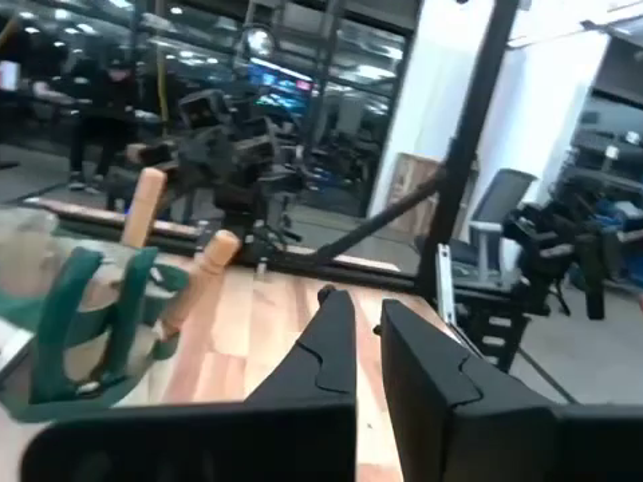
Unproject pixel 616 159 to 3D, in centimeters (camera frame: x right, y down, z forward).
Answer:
(313.7, -86.2, 442.9)

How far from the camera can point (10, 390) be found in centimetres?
22.7

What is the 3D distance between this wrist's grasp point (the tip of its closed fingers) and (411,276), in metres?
0.774

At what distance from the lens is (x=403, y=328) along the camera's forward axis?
0.278 ft

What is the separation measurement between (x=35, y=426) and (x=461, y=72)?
4.998 meters

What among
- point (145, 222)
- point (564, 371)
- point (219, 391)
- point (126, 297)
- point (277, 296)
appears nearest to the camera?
point (126, 297)

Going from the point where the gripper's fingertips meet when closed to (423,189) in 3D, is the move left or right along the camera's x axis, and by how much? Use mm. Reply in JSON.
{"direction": "right", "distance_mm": 169}

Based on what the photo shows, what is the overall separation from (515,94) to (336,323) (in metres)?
4.684

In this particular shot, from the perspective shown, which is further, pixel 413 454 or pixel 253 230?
pixel 253 230

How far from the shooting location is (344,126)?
488.4 cm

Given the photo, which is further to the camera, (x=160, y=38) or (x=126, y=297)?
(x=160, y=38)

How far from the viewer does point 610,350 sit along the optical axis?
3222mm

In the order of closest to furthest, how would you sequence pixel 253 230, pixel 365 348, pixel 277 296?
1. pixel 365 348
2. pixel 277 296
3. pixel 253 230

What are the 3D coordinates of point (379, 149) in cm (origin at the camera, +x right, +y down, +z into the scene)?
(66.5, -103.8, 489.8)

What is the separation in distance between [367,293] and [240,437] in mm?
735

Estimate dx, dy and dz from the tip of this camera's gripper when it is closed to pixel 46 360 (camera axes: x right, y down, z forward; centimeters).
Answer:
(-15.5, 4.1, 11.6)

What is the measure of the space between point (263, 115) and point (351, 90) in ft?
14.561

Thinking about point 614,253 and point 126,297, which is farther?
point 614,253

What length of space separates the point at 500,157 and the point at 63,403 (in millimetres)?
4537

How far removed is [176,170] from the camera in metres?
0.566

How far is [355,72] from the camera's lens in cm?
478.9

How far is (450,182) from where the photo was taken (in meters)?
0.768

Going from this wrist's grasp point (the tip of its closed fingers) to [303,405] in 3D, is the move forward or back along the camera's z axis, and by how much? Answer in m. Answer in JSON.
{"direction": "back", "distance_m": 0.073}

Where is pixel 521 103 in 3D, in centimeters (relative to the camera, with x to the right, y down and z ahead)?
(191.4, -131.1, 404.4)

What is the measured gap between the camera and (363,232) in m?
0.775

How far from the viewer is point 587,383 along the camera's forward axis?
259.7cm

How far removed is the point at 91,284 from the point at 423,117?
489.2 centimetres
